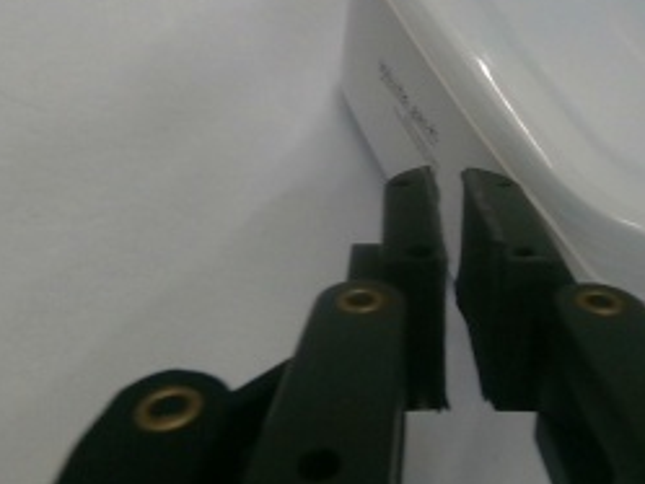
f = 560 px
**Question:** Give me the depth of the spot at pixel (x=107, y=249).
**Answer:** ~14.2 centimetres

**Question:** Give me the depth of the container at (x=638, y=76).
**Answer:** ~9.6 centimetres

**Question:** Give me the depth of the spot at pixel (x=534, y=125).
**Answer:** ~8.9 centimetres

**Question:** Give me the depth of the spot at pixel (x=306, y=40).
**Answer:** ~17.9 centimetres

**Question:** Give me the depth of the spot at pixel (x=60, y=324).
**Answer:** ~13.3 centimetres

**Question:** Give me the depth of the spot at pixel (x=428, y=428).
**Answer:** ~12.9 centimetres

